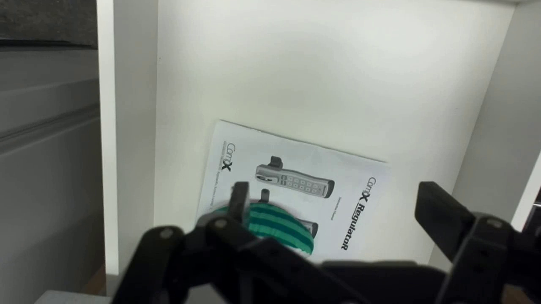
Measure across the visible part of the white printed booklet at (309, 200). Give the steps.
Physical size: about 21.6 cm
Endpoints: (204, 173), (372, 217)
Apparent size = sqrt((372 - 204)^2 + (217 - 173)^2) = 174 px
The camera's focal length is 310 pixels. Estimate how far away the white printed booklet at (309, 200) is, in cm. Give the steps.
Distance = focal length * physical size / apparent size = 310 * 21.6 / 174 = 38.5 cm
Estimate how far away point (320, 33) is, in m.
0.327
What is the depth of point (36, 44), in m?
0.806
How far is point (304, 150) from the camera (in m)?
0.364
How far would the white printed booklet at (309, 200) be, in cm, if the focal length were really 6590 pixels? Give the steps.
Distance = focal length * physical size / apparent size = 6590 * 21.6 / 174 = 818.1 cm
